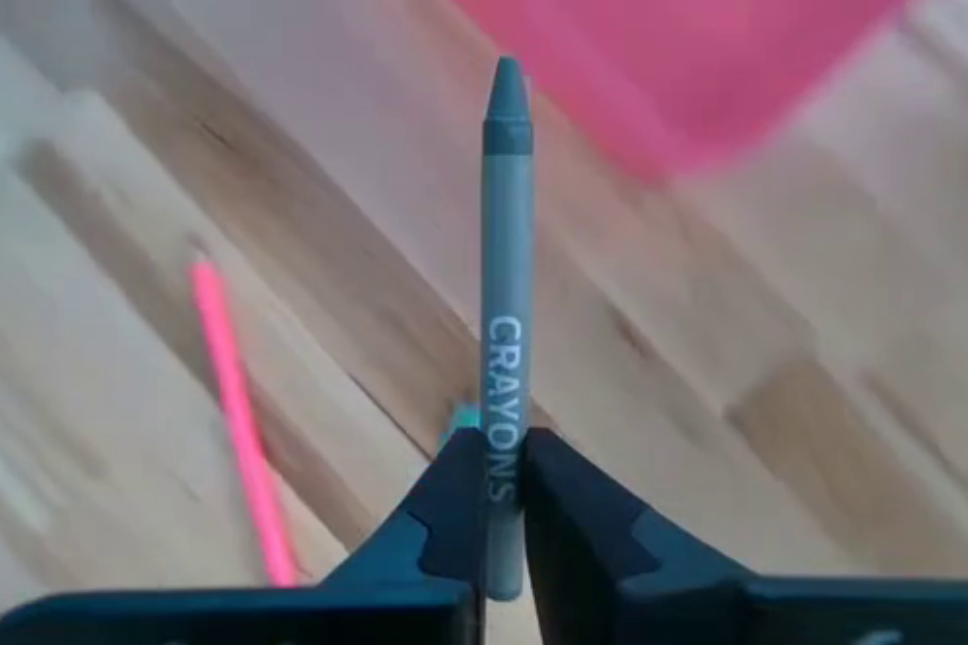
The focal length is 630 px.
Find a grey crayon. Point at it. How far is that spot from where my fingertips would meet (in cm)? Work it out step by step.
Where the fingertips would meet: pixel (510, 455), depth ≈ 10.9 cm
Grey crayon: pixel (502, 290), depth ≈ 9.5 cm
Ahead = object depth − fingertip depth = 9.5 − 10.9 = -1.4 cm
Right of the fingertips ≈ -0.3 cm
Down from the fingertips ≈ -2.7 cm
Total distance = √(ahead² + right² + down²) = √((-1.4)² + (-0.3)² + (-2.7)²) = 3.1 cm
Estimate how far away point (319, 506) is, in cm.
23.2
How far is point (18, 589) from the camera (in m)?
0.240
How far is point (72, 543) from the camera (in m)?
0.239
